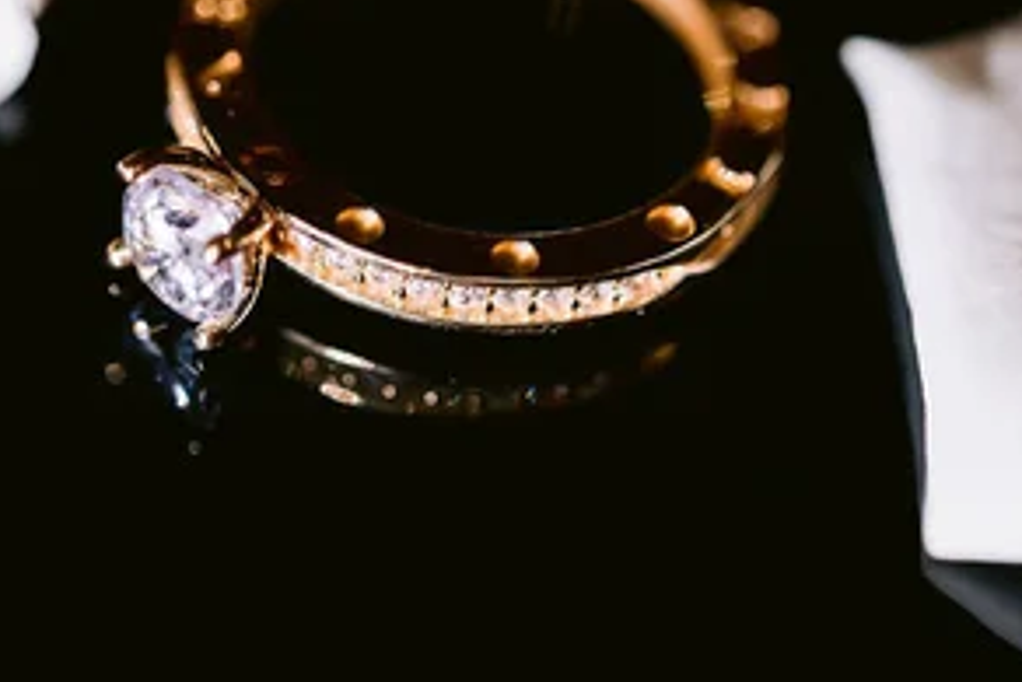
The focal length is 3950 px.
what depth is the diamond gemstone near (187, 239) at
134 mm
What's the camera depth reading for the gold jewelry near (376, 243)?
135 mm
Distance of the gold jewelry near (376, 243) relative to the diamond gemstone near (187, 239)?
6 mm
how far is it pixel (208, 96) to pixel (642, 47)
18 mm
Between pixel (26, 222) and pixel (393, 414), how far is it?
15 mm
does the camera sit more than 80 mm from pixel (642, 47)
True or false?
True
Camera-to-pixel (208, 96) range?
140 mm
